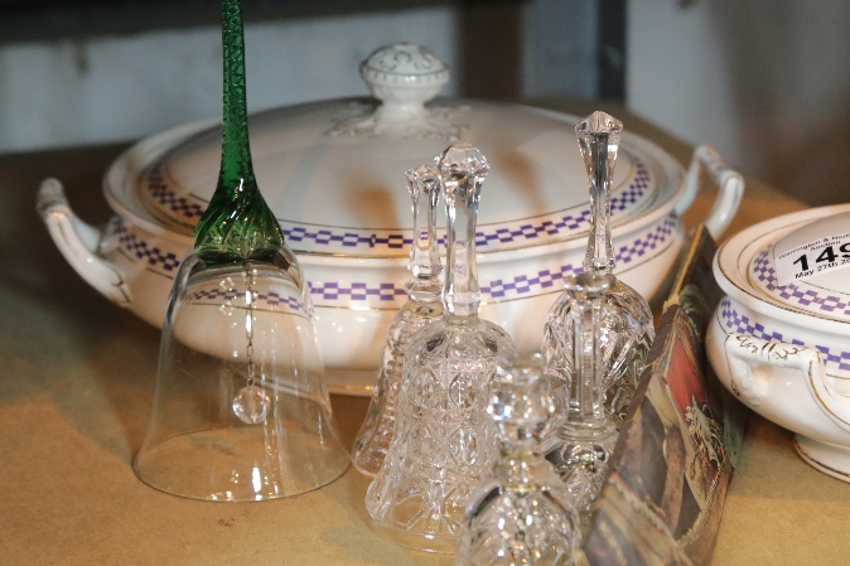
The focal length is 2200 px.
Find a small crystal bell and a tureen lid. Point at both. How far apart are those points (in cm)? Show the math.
Small crystal bell: pixel (444, 387), depth: about 84.0 cm
Tureen lid: pixel (394, 139), depth: about 95.3 cm
Gap across the image: about 10.6 cm
Depth gap = 95.3 - 84.0 = 11.3 cm
Total distance = sqrt(gap across the image^2 + depth gap^2) = sqrt(10.6^2 + 11.3^2) = 15.5 cm
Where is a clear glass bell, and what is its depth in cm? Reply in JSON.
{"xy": [238, 324], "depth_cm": 88.5}
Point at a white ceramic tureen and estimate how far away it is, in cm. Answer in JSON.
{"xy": [372, 206], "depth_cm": 91.7}
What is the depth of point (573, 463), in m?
0.829
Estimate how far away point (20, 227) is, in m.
1.199
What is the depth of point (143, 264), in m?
0.935
